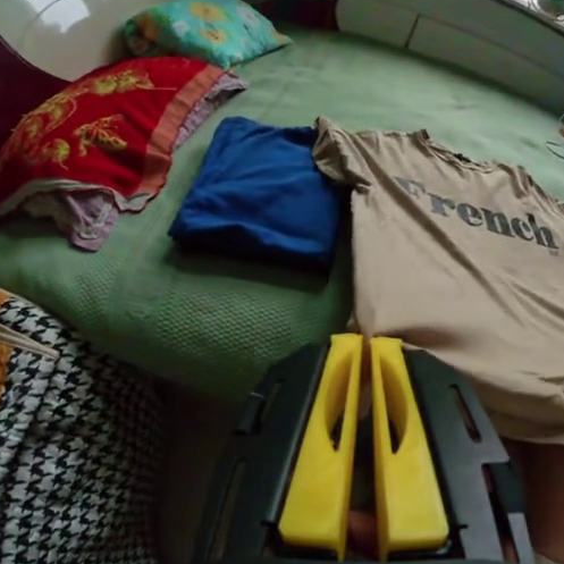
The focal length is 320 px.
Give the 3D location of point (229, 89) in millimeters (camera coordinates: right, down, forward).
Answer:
(-180, -566, 882)

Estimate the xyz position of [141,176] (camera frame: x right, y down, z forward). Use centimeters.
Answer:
(-29.7, -22.4, 64.3)

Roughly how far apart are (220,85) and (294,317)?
2.469 feet

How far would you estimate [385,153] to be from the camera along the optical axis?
0.724 m

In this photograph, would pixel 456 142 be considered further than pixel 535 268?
Yes

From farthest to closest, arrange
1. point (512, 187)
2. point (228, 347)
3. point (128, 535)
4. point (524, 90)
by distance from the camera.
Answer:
1. point (524, 90)
2. point (512, 187)
3. point (128, 535)
4. point (228, 347)

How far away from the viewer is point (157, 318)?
477 millimetres

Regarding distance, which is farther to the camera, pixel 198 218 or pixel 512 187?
pixel 512 187

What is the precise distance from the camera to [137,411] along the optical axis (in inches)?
25.18

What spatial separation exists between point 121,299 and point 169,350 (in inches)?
4.50

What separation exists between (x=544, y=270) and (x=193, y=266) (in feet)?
2.292

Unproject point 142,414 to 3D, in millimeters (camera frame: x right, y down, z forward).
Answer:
(-328, 274, 656)

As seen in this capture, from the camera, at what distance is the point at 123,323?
0.475 meters

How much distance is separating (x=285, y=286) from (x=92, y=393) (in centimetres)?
37.9

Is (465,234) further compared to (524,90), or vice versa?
(524,90)

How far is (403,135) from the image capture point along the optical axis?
2.579 feet

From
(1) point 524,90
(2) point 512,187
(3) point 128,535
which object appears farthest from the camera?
(1) point 524,90

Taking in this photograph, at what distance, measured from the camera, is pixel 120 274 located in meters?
0.509

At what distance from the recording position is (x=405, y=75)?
119.3 centimetres

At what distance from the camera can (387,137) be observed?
30.40 inches

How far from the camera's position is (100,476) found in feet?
1.627

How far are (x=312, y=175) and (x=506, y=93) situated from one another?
1614 mm

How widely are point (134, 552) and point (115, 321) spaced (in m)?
0.570
